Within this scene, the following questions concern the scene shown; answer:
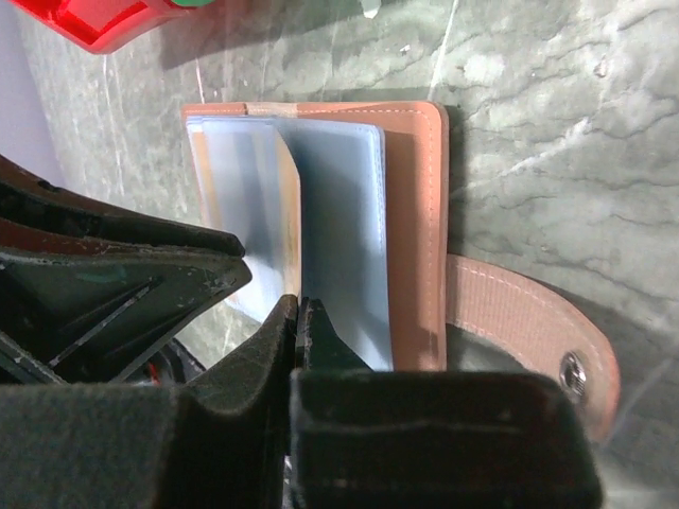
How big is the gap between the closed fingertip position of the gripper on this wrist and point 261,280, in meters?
0.06

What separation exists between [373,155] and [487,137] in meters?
0.03

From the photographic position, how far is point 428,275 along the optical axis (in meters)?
0.13

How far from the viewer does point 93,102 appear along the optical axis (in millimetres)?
373

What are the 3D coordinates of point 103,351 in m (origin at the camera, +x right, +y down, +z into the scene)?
(-0.093, 0.038, 0.178)

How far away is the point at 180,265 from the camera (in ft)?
0.57

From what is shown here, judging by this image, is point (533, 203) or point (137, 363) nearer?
point (533, 203)

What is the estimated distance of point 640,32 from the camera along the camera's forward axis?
0.267 ft

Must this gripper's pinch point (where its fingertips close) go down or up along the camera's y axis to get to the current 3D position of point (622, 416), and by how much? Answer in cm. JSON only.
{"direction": "down", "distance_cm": 1.8}

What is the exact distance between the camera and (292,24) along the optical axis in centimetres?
15.1

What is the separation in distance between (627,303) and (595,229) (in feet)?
0.06

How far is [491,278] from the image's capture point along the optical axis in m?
0.12

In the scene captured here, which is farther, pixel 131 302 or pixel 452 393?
pixel 131 302

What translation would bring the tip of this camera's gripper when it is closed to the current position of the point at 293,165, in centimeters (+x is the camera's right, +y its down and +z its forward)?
(-0.4, -4.8, 0.5)

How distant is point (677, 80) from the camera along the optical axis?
7.9 cm

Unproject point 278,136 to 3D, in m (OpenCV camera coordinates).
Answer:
(-0.021, -0.041, 0.158)

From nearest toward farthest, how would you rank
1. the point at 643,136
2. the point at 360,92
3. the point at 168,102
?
the point at 643,136
the point at 360,92
the point at 168,102

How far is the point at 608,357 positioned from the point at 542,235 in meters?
0.03

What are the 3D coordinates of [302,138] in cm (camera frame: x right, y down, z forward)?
(-1.2, -3.8, 15.0)

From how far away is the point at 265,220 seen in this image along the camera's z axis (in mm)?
184

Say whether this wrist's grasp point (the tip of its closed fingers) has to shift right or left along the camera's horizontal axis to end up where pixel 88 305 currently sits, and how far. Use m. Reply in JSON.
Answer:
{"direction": "left", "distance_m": 0.082}

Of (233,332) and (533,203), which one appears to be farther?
(233,332)

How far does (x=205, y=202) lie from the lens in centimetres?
22.2

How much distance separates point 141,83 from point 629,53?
268mm

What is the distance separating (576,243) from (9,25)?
70.2cm

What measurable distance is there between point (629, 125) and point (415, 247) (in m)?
0.06

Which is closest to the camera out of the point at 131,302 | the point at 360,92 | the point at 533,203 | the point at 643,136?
the point at 643,136
